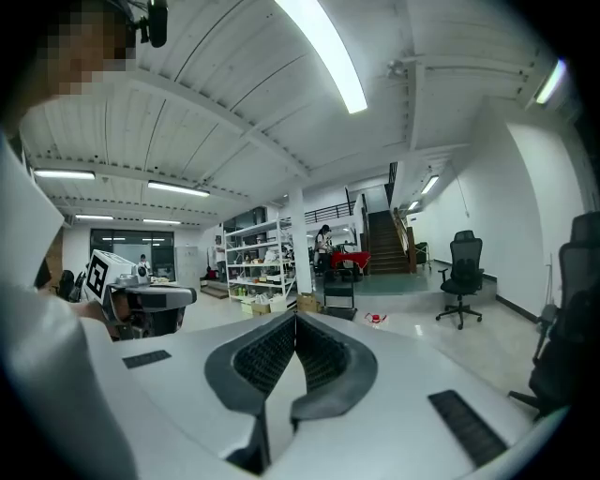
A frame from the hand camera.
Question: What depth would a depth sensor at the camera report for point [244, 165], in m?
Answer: 2.37

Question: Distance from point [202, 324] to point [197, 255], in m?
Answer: 4.21

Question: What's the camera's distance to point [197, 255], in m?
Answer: 5.44

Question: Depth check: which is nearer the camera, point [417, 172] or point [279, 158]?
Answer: point [279, 158]

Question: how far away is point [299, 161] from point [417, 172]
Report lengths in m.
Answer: 2.91

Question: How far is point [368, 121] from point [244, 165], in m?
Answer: 2.20

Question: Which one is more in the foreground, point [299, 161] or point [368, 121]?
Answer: point [368, 121]

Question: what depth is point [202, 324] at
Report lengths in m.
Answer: 2.24

